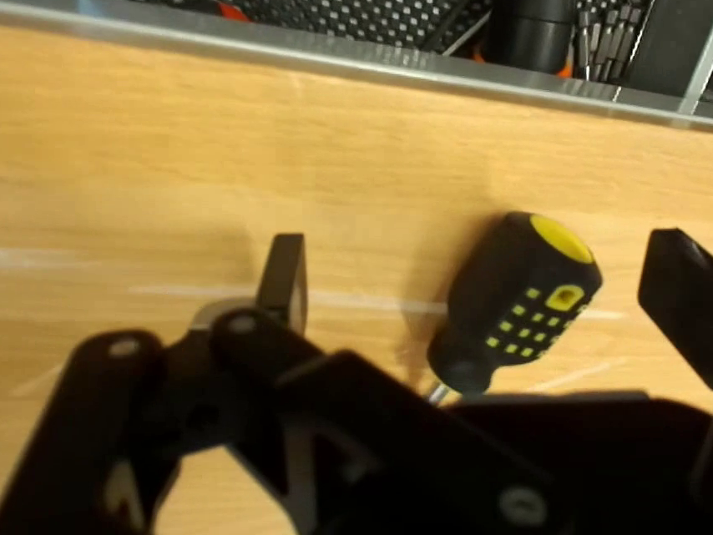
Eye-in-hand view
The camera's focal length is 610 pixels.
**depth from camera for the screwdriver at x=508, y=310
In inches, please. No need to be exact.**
7 in

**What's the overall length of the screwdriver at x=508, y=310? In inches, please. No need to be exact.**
3 in

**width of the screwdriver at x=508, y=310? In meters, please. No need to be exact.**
0.04 m

